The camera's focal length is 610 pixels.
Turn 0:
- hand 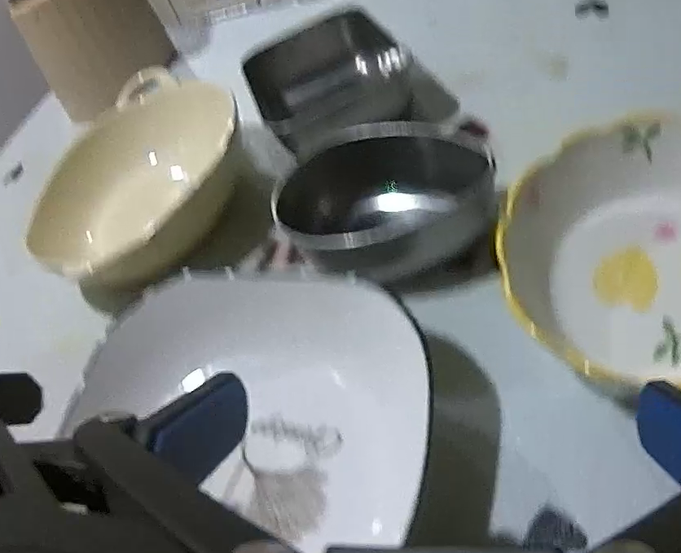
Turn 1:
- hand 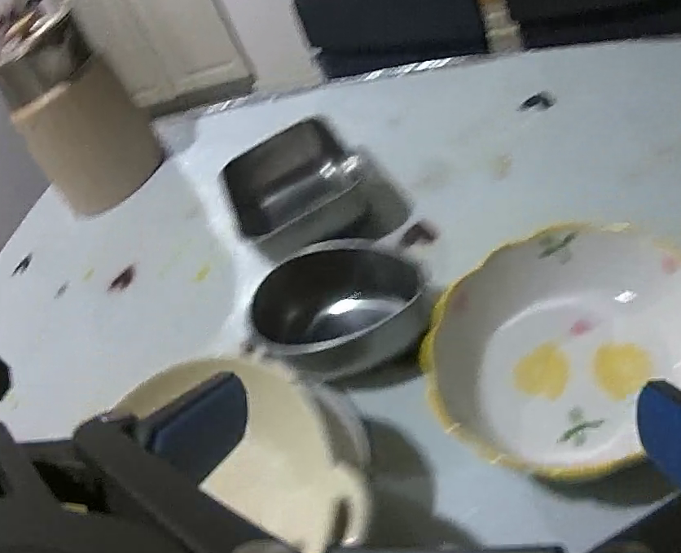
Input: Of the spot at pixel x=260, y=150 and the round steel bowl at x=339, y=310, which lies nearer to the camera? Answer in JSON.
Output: {"value": "round steel bowl at x=339, y=310"}
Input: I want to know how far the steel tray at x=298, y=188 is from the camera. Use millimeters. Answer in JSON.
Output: {"value_mm": 535}
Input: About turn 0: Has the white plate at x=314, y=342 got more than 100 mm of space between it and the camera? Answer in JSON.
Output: {"value": true}
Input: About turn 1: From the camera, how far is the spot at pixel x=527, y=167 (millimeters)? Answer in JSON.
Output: {"value_mm": 438}
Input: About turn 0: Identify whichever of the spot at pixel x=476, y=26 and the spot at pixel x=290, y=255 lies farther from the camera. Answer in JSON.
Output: {"value": "spot at pixel x=476, y=26"}
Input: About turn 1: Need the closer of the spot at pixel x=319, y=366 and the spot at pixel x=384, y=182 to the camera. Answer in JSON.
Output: {"value": "spot at pixel x=319, y=366"}
